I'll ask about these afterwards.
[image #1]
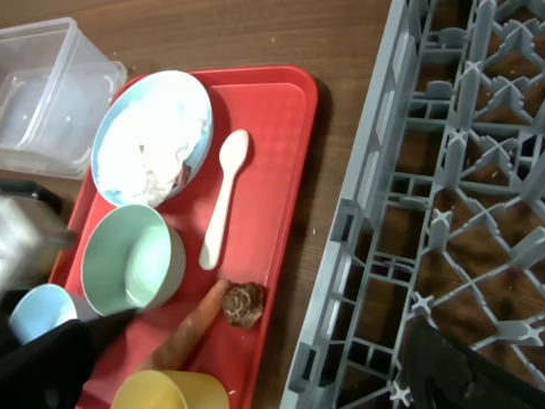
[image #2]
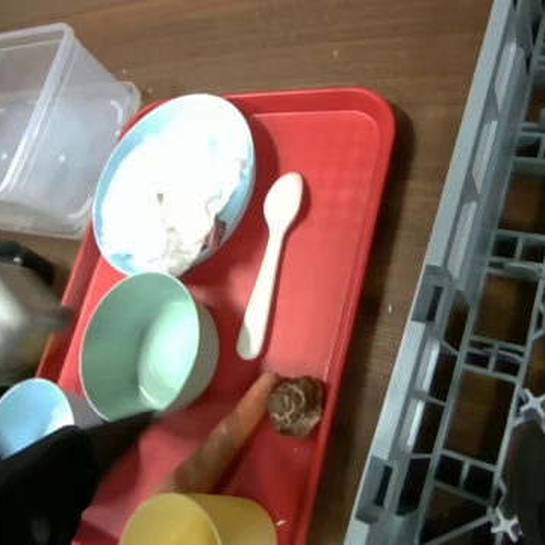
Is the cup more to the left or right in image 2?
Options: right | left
left
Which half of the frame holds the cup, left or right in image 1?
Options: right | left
left
